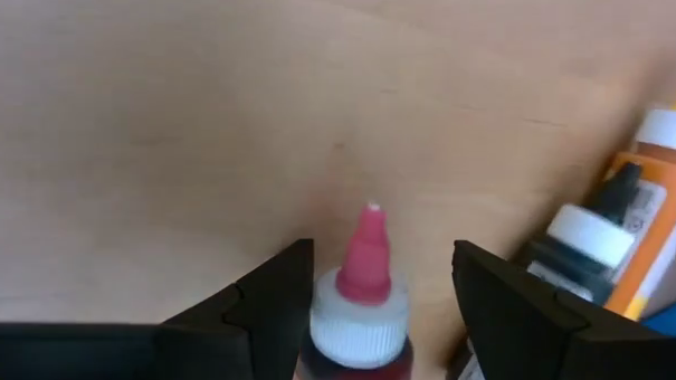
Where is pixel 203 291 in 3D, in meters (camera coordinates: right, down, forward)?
(-0.038, 0.029, 0.104)

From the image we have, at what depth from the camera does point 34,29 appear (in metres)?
0.068

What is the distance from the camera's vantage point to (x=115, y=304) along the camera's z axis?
9.5 cm

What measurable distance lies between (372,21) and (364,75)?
0.014 m

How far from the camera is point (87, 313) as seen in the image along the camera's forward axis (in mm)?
93

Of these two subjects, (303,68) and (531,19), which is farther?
(531,19)

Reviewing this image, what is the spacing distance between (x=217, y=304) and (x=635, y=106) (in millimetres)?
190

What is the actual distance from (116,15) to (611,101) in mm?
177

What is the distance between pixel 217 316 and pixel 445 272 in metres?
0.107

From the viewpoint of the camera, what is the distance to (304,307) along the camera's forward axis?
92 millimetres

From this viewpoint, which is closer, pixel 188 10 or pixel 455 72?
pixel 188 10

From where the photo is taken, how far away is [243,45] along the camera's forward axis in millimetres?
84

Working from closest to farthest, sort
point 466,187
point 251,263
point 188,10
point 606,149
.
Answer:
1. point 188,10
2. point 251,263
3. point 466,187
4. point 606,149

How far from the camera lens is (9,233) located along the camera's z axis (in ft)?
0.260

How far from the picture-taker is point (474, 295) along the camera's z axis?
0.088m

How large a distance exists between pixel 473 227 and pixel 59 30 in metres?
0.137

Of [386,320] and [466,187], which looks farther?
[466,187]

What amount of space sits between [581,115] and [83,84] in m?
0.167

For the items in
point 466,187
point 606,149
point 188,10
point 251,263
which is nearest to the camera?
point 188,10

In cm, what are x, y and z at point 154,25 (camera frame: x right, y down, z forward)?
(-3.8, -3.4, 7.6)

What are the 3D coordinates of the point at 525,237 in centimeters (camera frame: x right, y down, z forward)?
(8.5, 2.1, 16.0)

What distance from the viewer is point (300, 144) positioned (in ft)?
0.324

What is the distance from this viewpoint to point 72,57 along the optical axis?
0.072 metres
